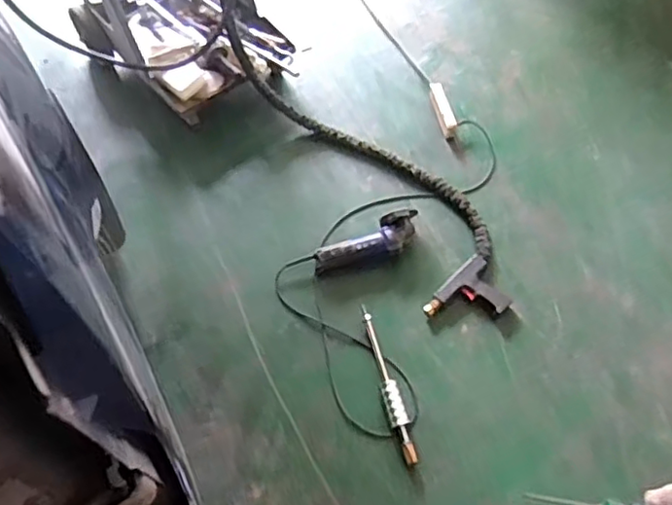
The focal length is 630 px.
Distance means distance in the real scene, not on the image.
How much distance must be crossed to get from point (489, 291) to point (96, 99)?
132.2 cm

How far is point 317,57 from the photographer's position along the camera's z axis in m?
2.04

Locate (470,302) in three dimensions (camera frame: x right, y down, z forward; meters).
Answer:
(0.336, 0.123, 1.564)

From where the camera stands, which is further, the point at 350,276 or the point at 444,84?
the point at 444,84

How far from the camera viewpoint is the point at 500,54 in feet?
6.34

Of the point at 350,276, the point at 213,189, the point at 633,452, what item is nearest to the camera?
the point at 633,452

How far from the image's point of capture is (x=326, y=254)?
161.5 centimetres

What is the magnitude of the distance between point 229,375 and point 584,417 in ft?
2.71

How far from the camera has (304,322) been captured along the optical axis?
1576mm

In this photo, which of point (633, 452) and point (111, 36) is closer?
point (633, 452)

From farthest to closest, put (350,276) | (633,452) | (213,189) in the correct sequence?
(213,189), (350,276), (633,452)

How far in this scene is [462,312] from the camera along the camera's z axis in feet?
5.10

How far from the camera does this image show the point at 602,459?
1.36 m

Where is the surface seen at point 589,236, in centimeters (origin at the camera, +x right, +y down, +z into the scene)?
(69.4, -4.3, 168.9)

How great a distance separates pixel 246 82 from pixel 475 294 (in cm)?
88.5

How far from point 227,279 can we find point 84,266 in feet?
2.85

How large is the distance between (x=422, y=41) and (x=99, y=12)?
0.98 meters

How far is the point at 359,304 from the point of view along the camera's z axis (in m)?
1.57

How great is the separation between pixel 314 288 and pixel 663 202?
3.308 ft

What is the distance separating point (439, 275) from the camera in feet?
5.25

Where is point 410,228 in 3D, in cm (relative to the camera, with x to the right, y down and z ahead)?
(19.5, -6.4, 161.7)

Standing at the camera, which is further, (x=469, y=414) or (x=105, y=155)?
(x=105, y=155)

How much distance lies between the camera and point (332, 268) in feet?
5.28
